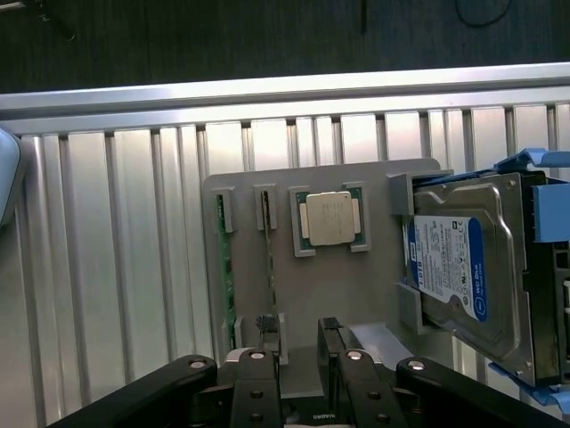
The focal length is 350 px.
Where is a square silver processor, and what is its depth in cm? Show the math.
Pixel: (329, 209)
Edges: (328, 192), (332, 245)
Apparent size = √((332 − 328)² + (245 − 192)²) = 53 px
Physical size ≈ 4.4 cm
Depth = focal length × physical size / apparent size = 350 × 4.4 / 53 = 29.1 cm
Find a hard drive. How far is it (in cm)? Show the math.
Pixel: (479, 269)
Edges: (471, 178), (493, 360)
Apparent size = √((493 − 471)² + (360 − 178)²) = 183 px
Physical size ≈ 10.0 cm
Depth = focal length × physical size / apparent size = 350 × 10.0 / 183 = 19.1 cm
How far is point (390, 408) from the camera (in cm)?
7.9
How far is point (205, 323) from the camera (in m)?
0.31
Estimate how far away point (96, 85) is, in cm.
114.4
